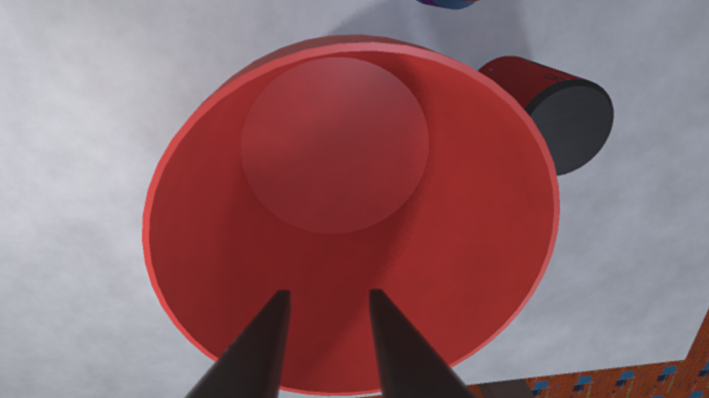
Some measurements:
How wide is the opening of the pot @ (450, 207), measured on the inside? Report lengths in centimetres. 23.9
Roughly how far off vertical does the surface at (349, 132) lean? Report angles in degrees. 90
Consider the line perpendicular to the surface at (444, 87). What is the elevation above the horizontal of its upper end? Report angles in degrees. 12
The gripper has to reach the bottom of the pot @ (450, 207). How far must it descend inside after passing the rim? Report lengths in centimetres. 16.8
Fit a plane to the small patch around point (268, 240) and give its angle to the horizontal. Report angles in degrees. 74
